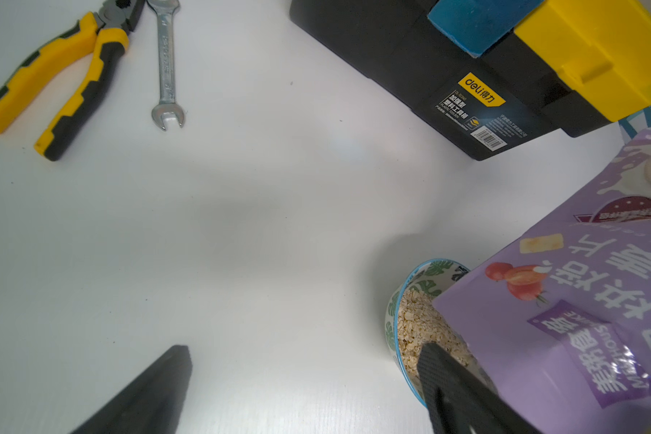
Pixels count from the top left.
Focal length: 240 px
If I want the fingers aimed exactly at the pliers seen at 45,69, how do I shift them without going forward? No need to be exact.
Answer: left 20 cm, up 10 cm
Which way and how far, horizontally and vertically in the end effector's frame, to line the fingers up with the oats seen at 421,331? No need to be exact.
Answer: right 11 cm, down 11 cm
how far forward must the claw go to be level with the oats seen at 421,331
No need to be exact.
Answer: approx. 10 cm
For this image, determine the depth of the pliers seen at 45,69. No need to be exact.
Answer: approx. 19 cm
